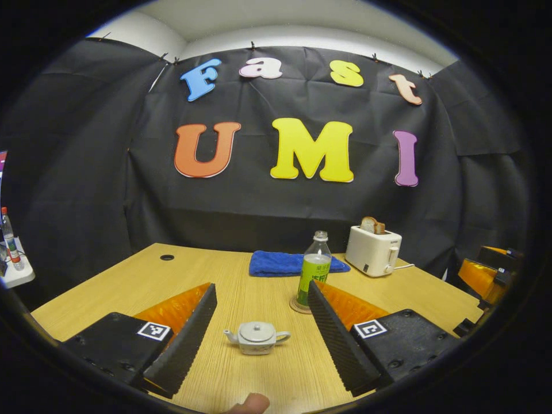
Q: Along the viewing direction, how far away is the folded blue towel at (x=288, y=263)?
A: 60.2 centimetres.
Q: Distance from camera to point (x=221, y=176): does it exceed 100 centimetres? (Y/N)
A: N.
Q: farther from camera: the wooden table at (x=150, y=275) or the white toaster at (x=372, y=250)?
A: The white toaster.
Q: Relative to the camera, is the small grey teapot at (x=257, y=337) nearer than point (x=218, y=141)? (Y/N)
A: Y.
